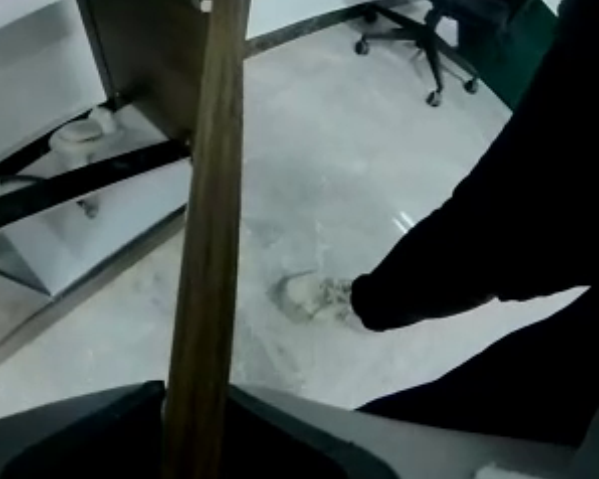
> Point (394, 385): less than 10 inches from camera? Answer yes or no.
no
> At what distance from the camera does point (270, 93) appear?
roughly 36.7 inches
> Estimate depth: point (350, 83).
roughly 42.0 inches
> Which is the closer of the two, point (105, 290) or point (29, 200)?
point (29, 200)
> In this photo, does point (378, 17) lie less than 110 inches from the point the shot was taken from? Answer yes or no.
yes
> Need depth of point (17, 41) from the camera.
roughly 13.8 inches
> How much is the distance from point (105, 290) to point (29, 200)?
roughly 12.7 inches
